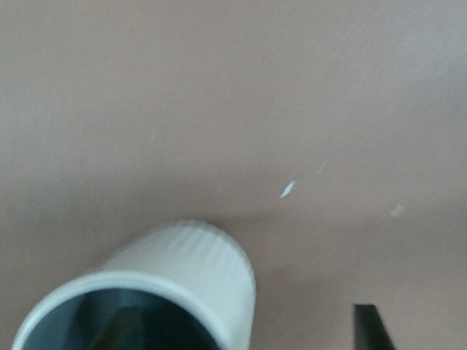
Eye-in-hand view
what's the in-plane offset to the cup located at (192, 283) from the tool tip's line
Report lengths in mm. A rough figure will do. 20 millimetres left, 12 millimetres up
What's the z-distance of the cup located at (192, 283) from the camera (mm)? A rough figure will do. 167 millimetres
